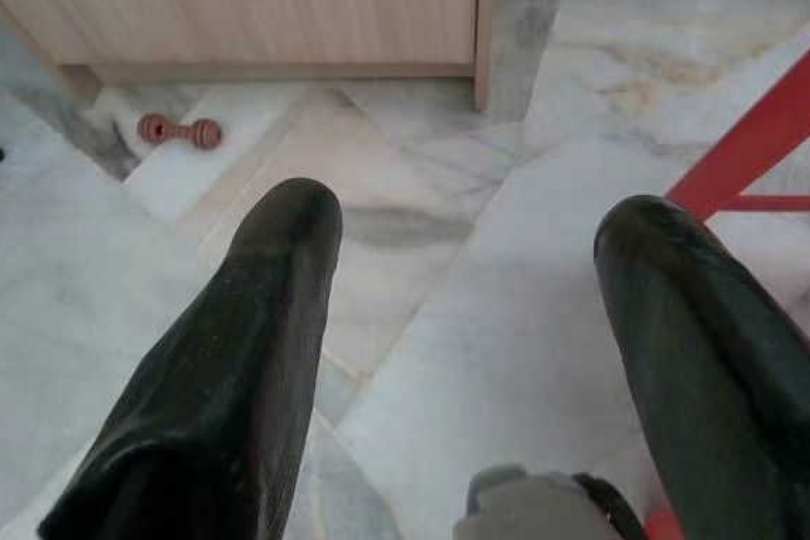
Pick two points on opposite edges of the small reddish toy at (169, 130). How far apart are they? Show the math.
Actual size ~ 11.9 cm
Edge pixels: (137, 127), (220, 135)
Size in the image = sqrt((220 - 137)**2 + (135 - 127)**2) = 83 px
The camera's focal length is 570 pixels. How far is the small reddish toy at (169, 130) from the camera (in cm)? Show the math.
Distance = focal length * actual size / size in the image = 570 * 11.9 / 83 = 81.7 cm
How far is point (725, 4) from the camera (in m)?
0.899
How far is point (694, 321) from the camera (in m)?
0.070
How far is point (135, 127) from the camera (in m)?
0.821
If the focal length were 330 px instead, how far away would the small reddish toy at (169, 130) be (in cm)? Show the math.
Distance = focal length * actual size / size in the image = 330 * 11.9 / 83 = 47.3 cm
